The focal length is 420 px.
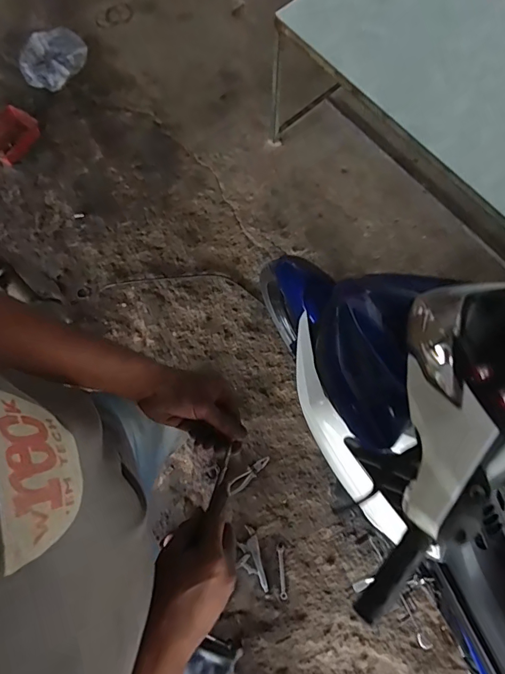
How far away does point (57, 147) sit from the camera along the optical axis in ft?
5.413

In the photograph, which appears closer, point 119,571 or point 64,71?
point 119,571

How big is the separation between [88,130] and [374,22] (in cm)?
111.0

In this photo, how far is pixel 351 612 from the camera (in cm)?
130.1

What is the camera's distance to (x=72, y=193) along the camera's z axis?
160.0 centimetres

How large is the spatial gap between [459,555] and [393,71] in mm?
1207

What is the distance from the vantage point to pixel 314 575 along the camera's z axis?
1.324m

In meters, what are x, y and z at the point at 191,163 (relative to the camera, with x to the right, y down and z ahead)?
(-0.241, -0.683, 1.662)

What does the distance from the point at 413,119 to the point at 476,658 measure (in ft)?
4.339

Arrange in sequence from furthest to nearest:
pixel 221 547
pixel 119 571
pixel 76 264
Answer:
pixel 76 264 → pixel 221 547 → pixel 119 571

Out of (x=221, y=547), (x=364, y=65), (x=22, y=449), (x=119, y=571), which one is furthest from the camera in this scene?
(x=364, y=65)

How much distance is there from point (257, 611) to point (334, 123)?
1.759m

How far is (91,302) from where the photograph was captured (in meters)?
1.521

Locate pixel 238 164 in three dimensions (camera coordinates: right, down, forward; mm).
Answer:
(-55, -673, 1642)

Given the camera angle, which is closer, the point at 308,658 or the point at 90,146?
the point at 308,658

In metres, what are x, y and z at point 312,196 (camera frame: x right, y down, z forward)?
(0.237, -0.551, 1.651)

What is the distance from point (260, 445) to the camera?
1.417 metres

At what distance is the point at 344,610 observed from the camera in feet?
4.265

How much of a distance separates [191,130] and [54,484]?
5.921 ft

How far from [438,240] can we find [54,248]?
143.3cm

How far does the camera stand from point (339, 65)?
1184 mm

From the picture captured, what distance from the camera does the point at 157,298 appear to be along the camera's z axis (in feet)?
5.040
